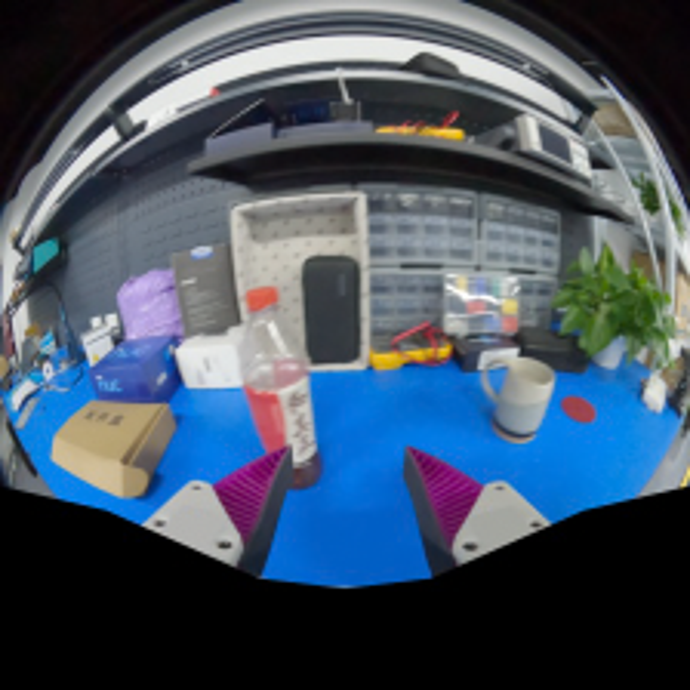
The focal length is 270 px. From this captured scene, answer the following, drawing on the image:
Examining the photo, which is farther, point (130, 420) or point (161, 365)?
point (161, 365)

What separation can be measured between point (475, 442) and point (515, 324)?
0.343m

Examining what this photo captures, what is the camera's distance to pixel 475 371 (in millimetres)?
514

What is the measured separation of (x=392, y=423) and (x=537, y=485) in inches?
9.52

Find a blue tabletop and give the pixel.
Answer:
(371, 494)

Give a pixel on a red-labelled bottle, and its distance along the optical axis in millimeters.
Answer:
(278,386), 226 millimeters

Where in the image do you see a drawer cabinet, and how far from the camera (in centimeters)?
(417,232), 52.8 centimeters

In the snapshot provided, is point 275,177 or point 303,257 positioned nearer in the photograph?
point 303,257

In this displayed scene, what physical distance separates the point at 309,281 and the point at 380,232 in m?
0.189

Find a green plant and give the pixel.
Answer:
[617, 303]

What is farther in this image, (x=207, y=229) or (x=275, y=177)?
(x=207, y=229)

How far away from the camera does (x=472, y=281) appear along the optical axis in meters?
0.528

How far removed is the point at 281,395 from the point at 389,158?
51.7 cm

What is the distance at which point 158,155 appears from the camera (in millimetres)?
545

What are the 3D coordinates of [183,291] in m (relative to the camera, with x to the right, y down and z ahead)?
(-0.353, -0.113, 0.496)

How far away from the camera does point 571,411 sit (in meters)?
0.343

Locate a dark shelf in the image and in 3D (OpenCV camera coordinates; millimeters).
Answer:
(371, 140), at (40, -328, 341)

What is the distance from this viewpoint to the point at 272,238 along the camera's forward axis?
0.517 m

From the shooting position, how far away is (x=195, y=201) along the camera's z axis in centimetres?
63.2

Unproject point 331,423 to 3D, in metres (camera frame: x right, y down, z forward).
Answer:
(-0.024, 0.124, 0.404)

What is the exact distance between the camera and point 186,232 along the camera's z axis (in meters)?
0.671

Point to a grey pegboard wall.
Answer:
(124, 247)

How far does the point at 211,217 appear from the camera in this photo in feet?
2.150
